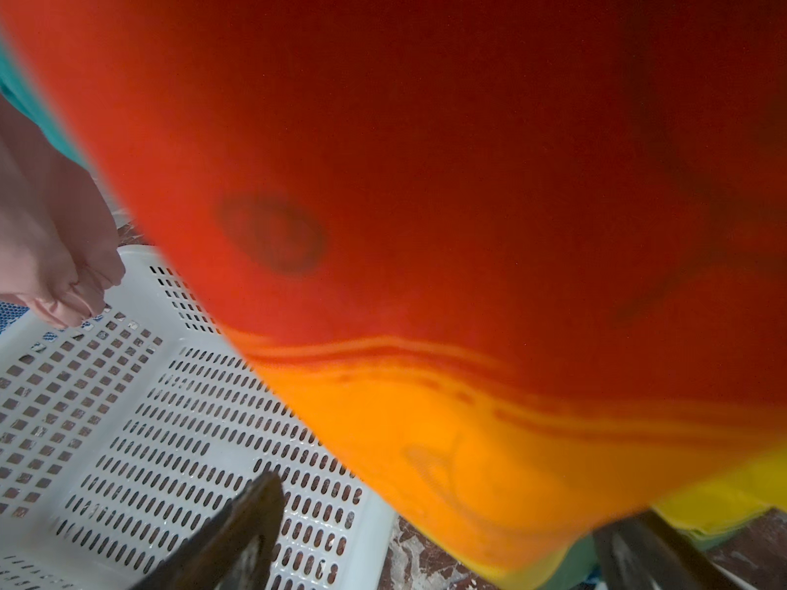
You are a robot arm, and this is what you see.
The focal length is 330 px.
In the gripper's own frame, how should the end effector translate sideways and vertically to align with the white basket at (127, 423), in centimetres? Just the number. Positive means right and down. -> [-30.4, 16.3]
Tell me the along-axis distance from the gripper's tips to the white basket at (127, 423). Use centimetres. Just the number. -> 17.5
